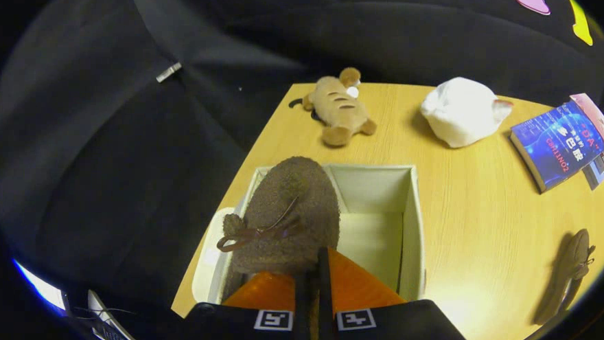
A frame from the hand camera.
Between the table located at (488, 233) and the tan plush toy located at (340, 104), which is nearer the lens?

The table is nearer the lens.

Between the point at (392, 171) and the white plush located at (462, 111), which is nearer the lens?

The point at (392, 171) is nearer the lens.

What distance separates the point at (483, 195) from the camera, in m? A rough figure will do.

0.30 m.

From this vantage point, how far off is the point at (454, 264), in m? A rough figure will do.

The depth is 0.26 m.

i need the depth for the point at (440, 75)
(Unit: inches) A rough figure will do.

About 20 in from the camera.

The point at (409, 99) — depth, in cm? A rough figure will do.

I'd estimate 50 cm.

